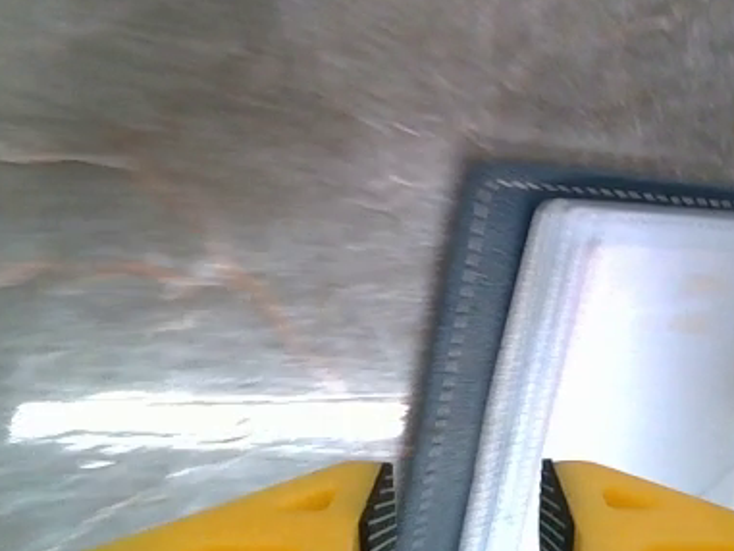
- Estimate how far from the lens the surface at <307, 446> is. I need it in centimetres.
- 14.3 cm
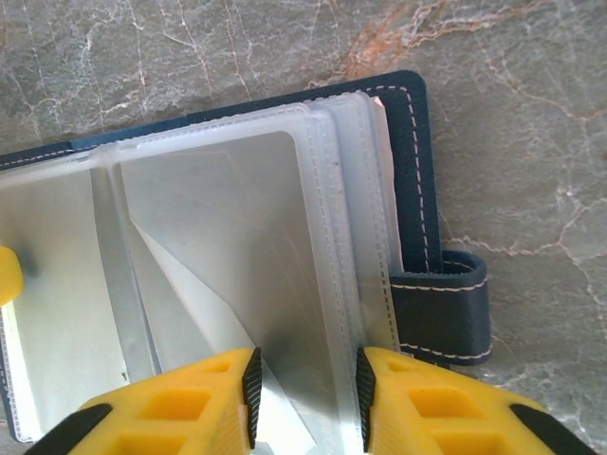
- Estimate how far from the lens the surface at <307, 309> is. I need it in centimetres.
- 8.6 cm
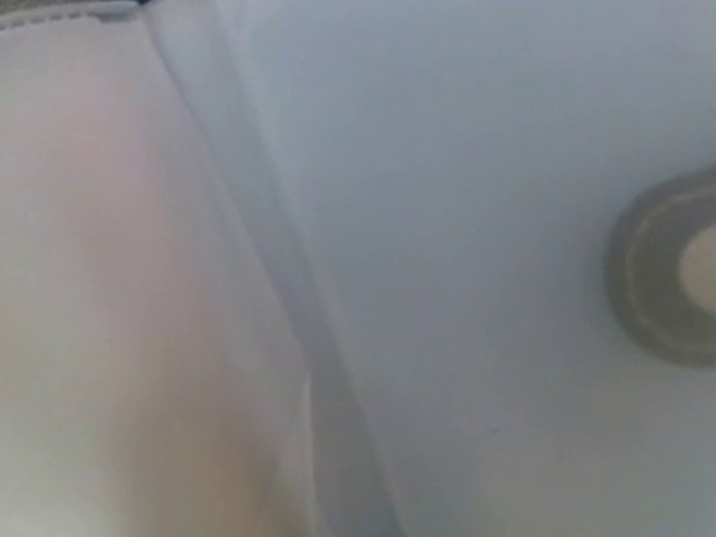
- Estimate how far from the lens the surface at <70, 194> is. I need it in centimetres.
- 9.5 cm
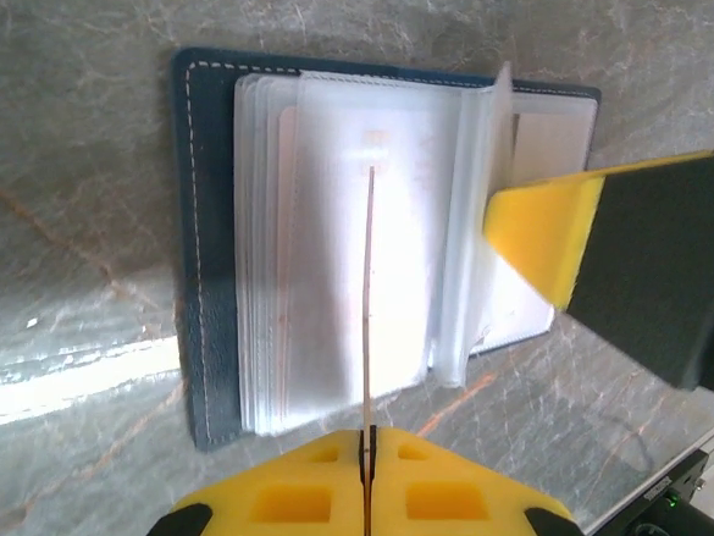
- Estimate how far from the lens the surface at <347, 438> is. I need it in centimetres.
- 8.4 cm
